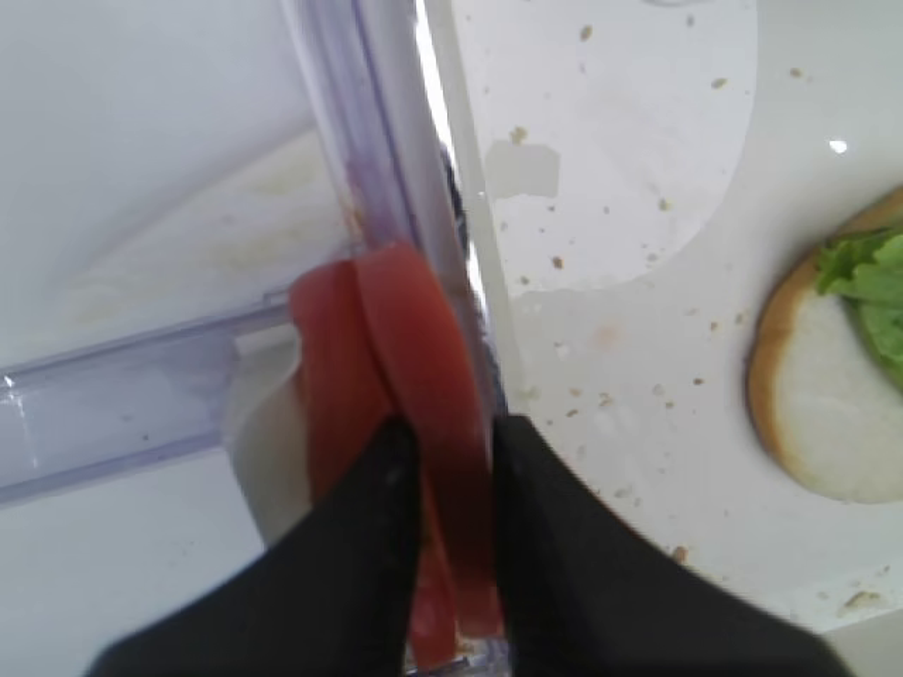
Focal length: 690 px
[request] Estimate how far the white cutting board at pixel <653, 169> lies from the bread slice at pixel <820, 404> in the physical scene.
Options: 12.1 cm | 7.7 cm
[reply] 7.7 cm
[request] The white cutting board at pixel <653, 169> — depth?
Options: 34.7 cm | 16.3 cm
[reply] 16.3 cm
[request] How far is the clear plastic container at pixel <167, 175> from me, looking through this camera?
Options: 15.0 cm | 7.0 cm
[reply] 15.0 cm
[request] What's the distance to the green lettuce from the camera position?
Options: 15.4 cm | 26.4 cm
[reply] 15.4 cm
